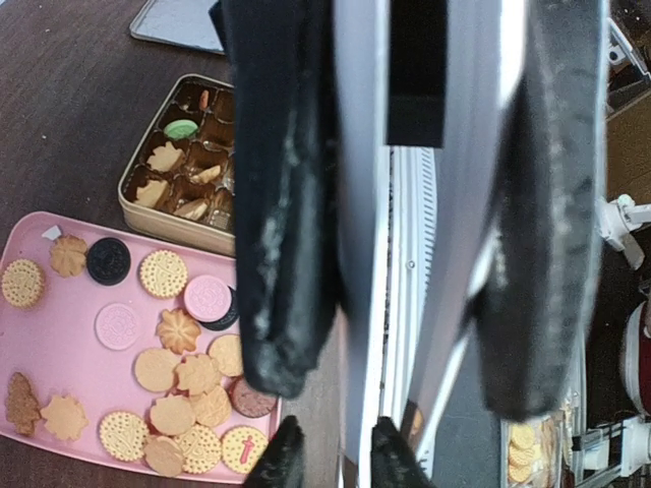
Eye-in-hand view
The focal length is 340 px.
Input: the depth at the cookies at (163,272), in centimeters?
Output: About 30 cm from the camera.
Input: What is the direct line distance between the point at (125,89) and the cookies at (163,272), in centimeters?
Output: Somewhere around 26 cm.
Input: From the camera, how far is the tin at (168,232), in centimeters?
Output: Approximately 31 cm.
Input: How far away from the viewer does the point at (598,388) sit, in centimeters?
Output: It's roughly 59 cm from the lens.
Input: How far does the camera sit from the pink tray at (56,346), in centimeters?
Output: About 24 cm from the camera.
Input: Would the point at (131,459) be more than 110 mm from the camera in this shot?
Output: Yes.
